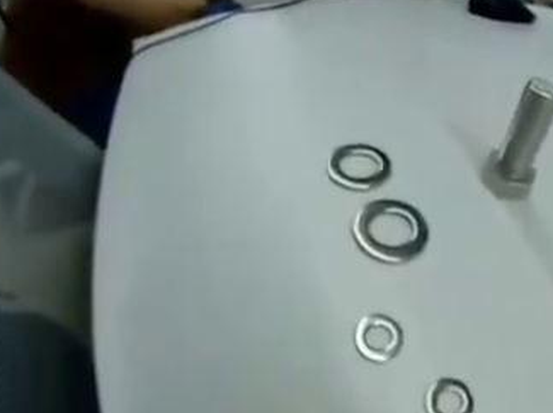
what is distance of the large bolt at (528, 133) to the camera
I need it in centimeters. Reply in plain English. It's 14.4 cm away.
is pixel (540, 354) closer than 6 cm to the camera no
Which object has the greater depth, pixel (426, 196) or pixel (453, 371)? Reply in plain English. Pixel (426, 196) is deeper.
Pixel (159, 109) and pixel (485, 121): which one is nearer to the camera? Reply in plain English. Pixel (485, 121) is nearer the lens.
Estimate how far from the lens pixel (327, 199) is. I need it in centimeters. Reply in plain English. Looks like 18.3 cm.
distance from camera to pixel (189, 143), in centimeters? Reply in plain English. 23.5 cm.
